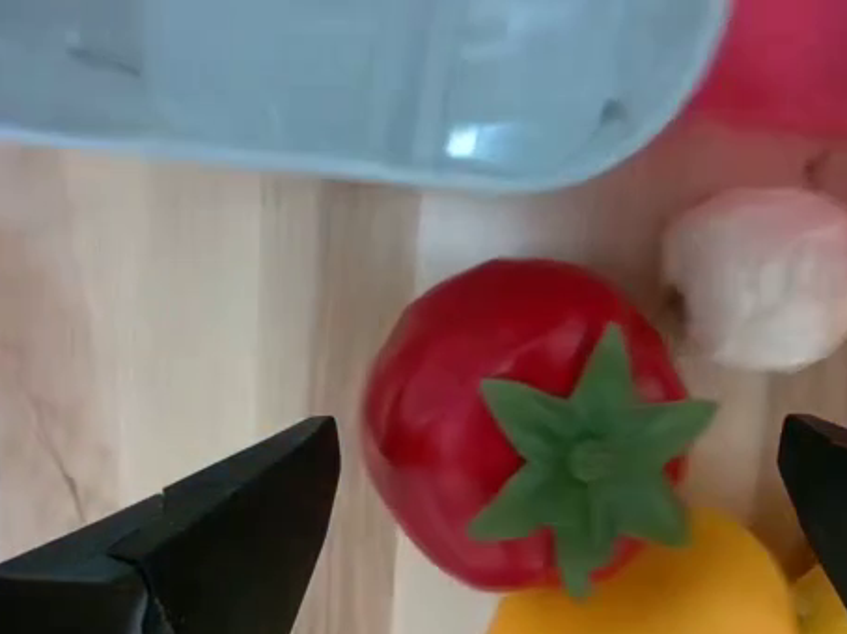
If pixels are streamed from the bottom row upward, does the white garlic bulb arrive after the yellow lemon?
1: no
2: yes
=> 2: yes
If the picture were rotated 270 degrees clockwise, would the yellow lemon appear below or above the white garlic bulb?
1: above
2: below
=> 2: below
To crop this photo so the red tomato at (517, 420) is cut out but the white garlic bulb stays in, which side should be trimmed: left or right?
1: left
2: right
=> 1: left
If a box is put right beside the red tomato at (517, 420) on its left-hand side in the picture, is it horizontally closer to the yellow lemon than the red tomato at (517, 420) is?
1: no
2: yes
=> 1: no
